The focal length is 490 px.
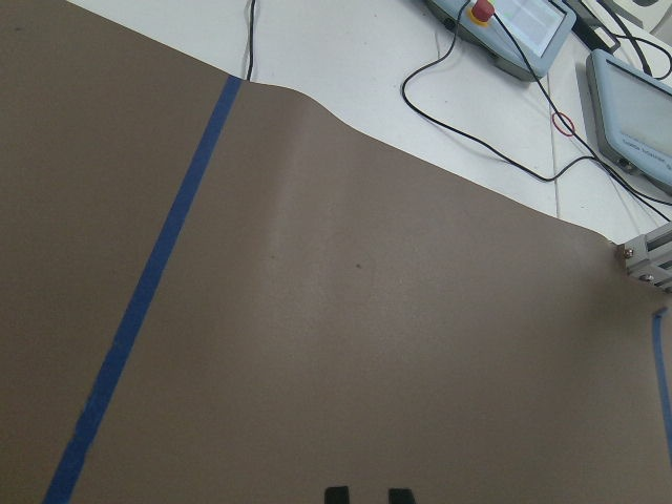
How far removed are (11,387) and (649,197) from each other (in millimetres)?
779

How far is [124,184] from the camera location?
290 mm

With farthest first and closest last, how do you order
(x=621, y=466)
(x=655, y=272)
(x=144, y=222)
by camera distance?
(x=655, y=272), (x=621, y=466), (x=144, y=222)

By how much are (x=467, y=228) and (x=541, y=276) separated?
7.4 centimetres

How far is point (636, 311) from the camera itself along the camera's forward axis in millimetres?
425

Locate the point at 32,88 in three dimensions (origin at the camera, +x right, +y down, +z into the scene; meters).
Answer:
(-0.184, -0.100, 0.294)

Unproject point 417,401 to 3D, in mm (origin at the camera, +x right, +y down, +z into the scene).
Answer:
(51, 92, 306)

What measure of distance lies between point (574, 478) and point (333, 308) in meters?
0.200

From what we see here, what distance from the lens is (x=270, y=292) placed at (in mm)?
298

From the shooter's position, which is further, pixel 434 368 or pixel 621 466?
pixel 621 466

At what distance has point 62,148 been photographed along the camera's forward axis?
285 mm

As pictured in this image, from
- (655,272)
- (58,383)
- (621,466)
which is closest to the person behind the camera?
(58,383)

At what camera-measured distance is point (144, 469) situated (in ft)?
0.763

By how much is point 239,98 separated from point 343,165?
8.9cm

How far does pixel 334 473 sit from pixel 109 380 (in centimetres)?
12.7

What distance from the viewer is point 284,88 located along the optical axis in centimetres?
37.3

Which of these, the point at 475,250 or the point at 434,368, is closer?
the point at 434,368

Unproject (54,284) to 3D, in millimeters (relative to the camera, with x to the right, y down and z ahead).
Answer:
(-146, 15, 252)

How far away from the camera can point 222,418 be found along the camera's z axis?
0.256 meters

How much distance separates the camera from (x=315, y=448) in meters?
0.268

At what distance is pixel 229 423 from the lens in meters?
0.257

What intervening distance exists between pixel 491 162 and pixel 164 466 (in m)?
0.506

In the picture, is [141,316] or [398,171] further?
[398,171]
